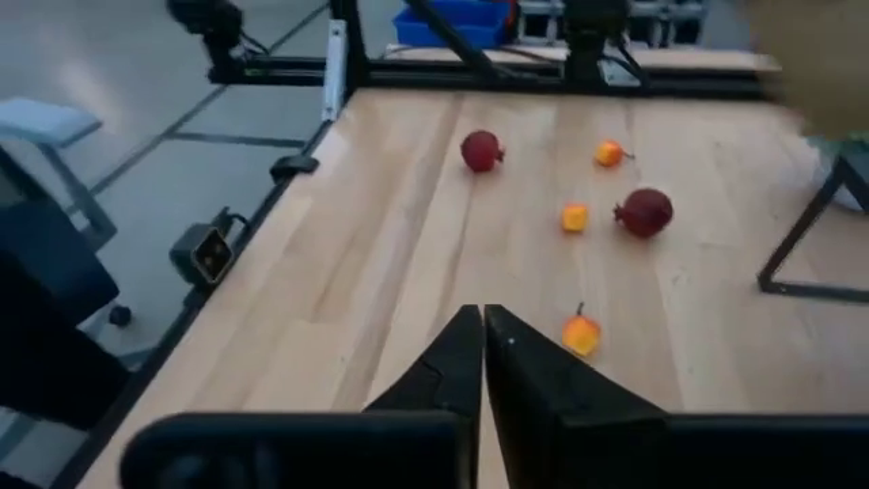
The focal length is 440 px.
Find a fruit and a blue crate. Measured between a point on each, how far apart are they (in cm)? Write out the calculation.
Fruit: at (644, 215), depth ~ 43.3 cm
Blue crate: at (475, 25), depth ~ 228.0 cm
Difference in the image plane ~ 113.1 cm
Depth difference = 228.0 - 43.3 = 184.7 cm
Total distance = sqrt(difference in the image plane**2 + depth difference**2) = sqrt(113.1**2 + 184.7**2) = 216.6 cm
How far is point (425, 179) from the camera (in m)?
0.545
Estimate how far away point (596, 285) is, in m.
0.412
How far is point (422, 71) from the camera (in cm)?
73.6
